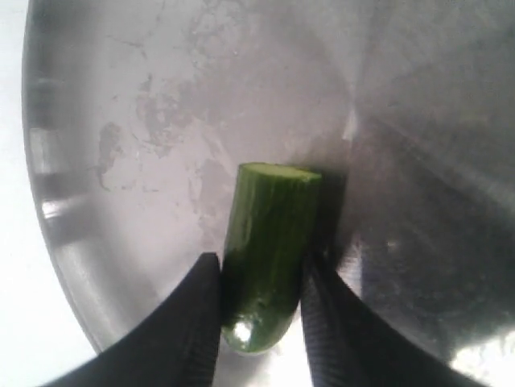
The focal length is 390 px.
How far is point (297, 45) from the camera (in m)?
0.126
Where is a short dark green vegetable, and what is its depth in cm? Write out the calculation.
Location: (269, 254)
Edge pixels: (224, 251), (301, 265)
Size in pixels = sqrt((301 - 224)**2 + (265 - 251)**2) = 78 px
Physical size ~ 2.2 cm
Distance from the camera = focal length * physical size / size in pixels = 390 * 2.2 / 78 = 11.0 cm
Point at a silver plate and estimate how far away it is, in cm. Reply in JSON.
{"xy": [146, 121], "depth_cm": 15.2}
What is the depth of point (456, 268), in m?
0.109
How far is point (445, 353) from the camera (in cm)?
11.1
